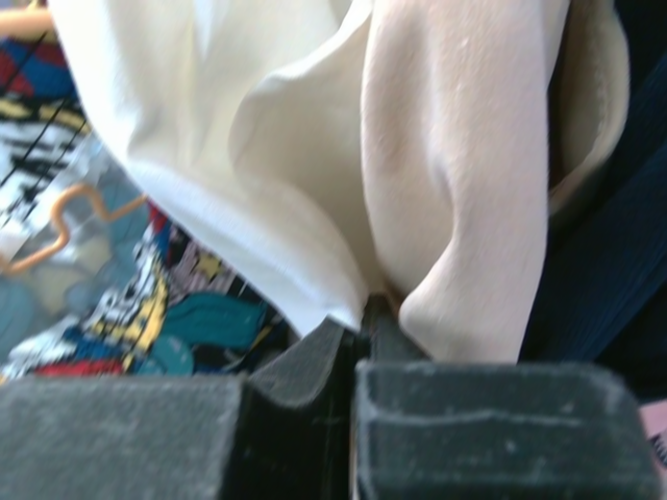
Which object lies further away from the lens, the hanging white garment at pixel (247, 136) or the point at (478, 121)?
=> hanging white garment at pixel (247, 136)
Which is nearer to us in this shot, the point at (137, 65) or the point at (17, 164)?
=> point at (137, 65)
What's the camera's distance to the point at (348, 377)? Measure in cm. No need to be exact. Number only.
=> 8
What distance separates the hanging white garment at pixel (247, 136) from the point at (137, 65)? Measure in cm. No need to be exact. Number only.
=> 3
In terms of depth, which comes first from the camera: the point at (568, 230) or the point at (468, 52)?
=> point at (468, 52)
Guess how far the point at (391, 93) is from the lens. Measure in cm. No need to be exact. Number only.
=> 8
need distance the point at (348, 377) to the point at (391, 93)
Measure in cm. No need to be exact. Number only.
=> 5
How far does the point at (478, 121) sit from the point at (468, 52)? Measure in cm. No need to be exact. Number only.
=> 1
